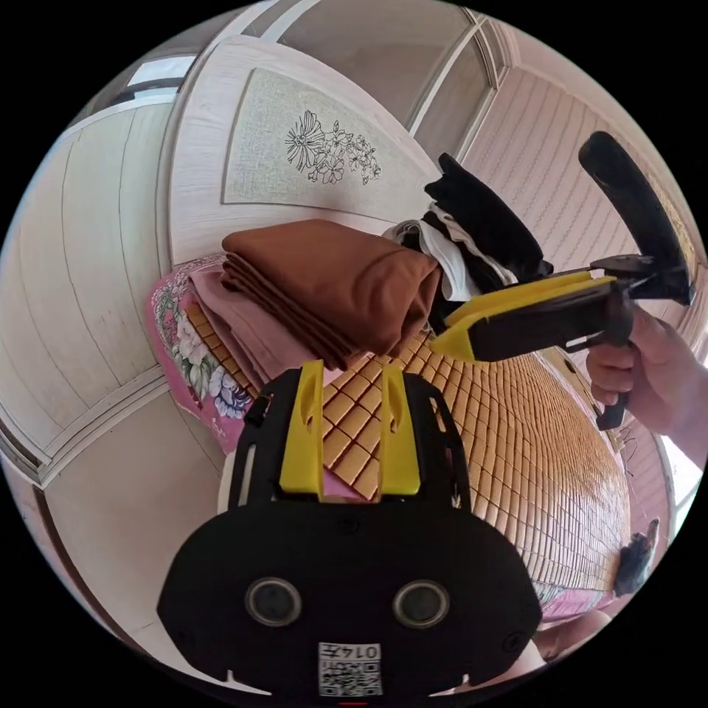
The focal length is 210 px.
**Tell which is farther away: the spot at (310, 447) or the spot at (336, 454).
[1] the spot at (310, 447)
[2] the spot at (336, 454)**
2

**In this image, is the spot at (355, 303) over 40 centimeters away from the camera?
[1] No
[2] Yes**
1

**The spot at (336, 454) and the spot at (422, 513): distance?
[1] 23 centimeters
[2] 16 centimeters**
2

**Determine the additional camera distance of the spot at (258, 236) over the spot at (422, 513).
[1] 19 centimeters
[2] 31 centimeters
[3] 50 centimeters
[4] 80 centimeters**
1

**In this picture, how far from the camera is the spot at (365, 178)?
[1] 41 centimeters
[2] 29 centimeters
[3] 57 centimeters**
3

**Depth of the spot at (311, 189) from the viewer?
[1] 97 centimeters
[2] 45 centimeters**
2

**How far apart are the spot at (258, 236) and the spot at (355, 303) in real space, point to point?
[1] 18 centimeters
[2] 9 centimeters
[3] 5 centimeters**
1

